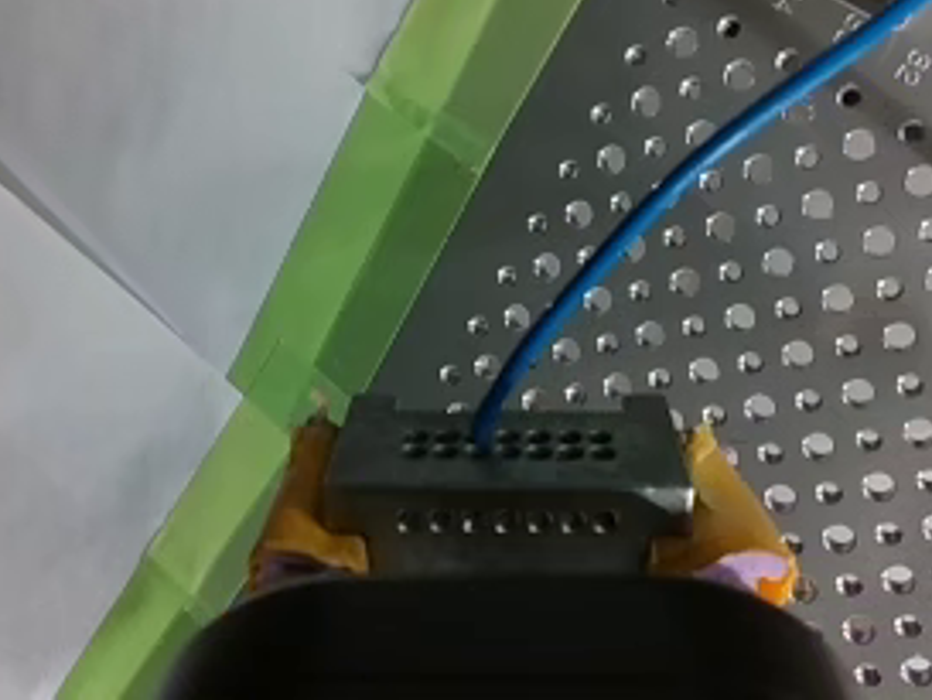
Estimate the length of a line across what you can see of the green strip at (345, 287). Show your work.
Real span ≈ 4.8 cm
Edges: (288, 256), (402, 319)
Span in the image = √((402 − 288)² + (319 − 256)²) = 130 px
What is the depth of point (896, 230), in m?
0.29
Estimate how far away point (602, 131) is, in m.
0.32
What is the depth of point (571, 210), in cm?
32.9
